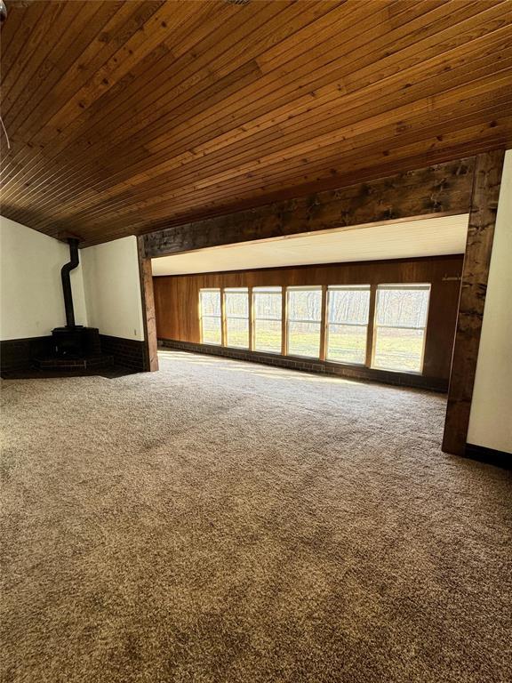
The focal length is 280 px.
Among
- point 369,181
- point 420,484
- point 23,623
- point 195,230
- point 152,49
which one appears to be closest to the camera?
point 23,623

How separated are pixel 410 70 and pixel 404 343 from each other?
13.0 feet

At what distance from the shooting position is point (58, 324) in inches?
254

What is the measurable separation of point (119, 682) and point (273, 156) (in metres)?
3.34

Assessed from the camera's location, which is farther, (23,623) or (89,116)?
(89,116)

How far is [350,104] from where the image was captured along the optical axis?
1867mm

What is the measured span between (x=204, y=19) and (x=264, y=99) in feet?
1.81

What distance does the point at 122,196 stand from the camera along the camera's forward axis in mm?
3729

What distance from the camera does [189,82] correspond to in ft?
6.05

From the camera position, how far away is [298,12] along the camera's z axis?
4.50ft

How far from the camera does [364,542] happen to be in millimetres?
1665

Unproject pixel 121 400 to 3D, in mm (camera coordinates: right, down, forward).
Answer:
(-1924, 845, 4020)

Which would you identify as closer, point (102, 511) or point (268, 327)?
point (102, 511)

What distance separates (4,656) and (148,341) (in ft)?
15.3

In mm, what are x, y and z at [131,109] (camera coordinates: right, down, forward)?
(-961, -1781, 2164)

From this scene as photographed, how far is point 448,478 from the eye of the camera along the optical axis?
2.26 m

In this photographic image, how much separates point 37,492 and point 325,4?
3456 mm

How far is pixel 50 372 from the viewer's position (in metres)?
5.67

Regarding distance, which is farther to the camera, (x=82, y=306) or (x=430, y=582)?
(x=82, y=306)

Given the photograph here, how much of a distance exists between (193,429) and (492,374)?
2.85m

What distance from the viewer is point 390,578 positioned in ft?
4.76

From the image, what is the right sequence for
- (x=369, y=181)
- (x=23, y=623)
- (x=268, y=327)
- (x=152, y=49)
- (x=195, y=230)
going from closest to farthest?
(x=23, y=623), (x=152, y=49), (x=369, y=181), (x=195, y=230), (x=268, y=327)

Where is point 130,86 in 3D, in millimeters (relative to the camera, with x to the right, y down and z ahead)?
(-872, -1765, 1949)
